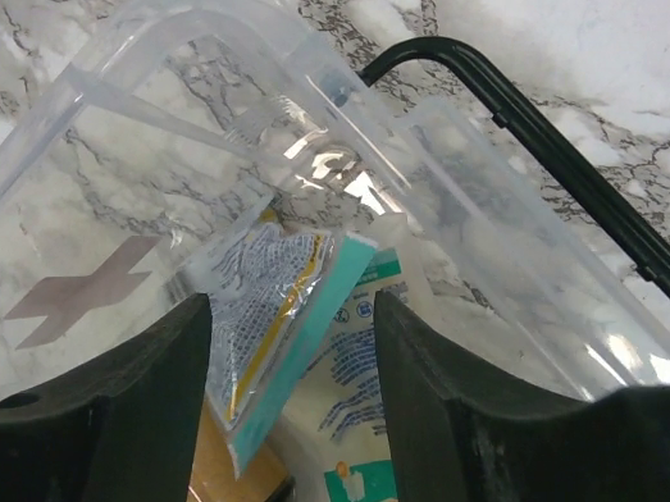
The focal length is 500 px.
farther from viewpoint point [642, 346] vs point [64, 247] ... point [64, 247]
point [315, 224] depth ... 21 centimeters
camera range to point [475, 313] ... 20 centimeters
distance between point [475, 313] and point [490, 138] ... 7 centimeters
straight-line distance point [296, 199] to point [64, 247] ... 12 centimeters
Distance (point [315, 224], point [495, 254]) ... 7 centimeters
